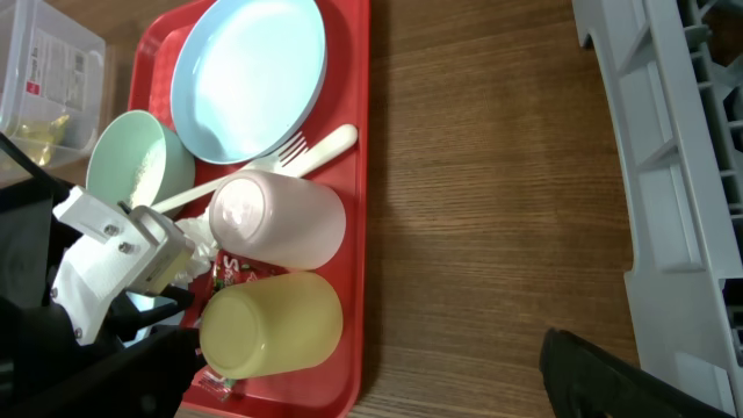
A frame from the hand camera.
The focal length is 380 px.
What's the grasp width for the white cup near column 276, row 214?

2.4 in

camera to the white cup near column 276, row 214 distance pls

9.3 in

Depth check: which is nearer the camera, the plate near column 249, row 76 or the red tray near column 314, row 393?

The red tray

